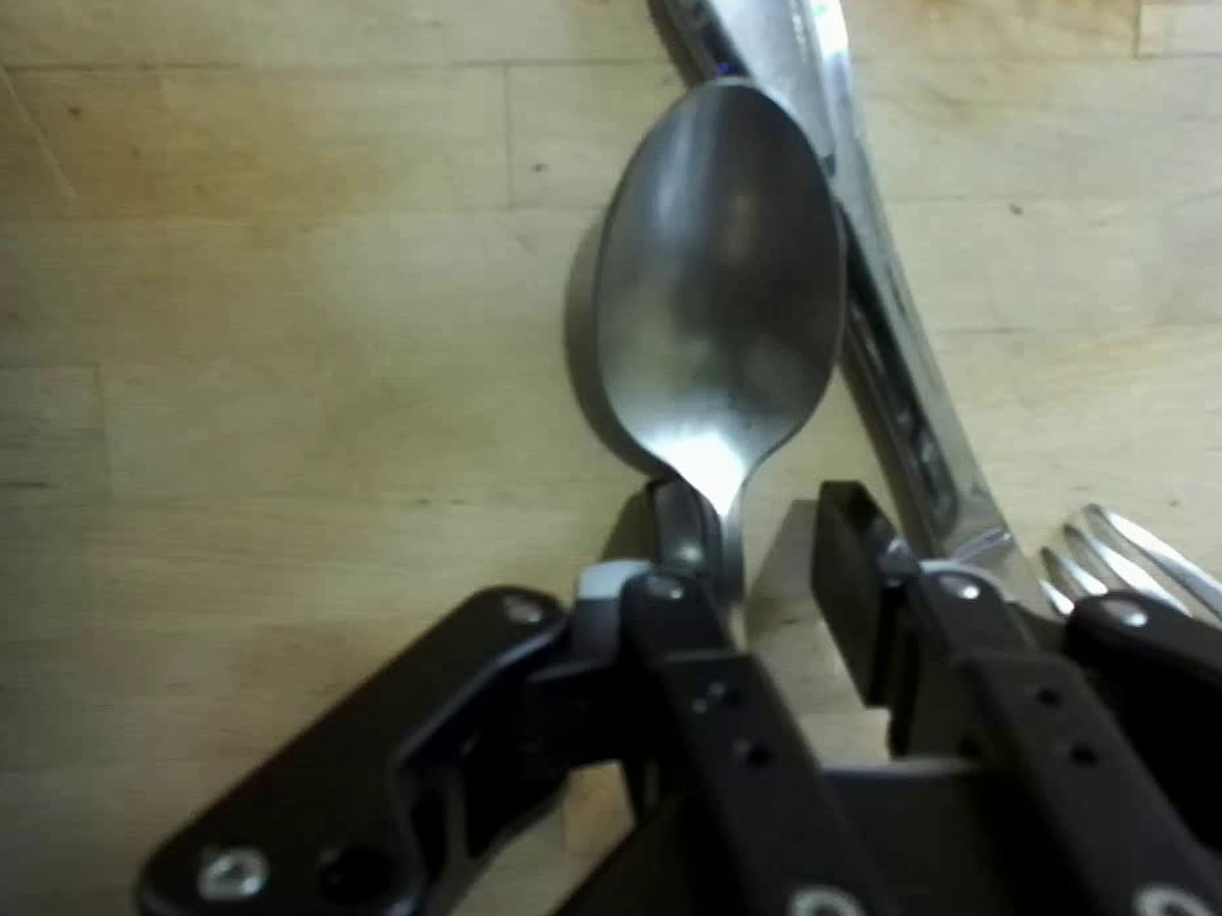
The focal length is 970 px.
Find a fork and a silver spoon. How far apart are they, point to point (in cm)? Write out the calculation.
Fork: pixel (1165, 567), depth ≈ 18.5 cm
Silver spoon: pixel (722, 266), depth ≈ 15.2 cm
Difference in the image plane ≈ 10.3 cm
Depth difference = 18.5 − 15.2 = 3.3 cm
Total distance = √(difference in the image plane² + depth difference²) = √(10.3² + 3.3²) = 10.8 cm
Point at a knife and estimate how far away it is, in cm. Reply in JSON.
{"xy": [914, 426], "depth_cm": 17.4}
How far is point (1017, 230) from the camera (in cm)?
17.2
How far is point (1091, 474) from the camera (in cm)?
18.1
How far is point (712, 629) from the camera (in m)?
0.116
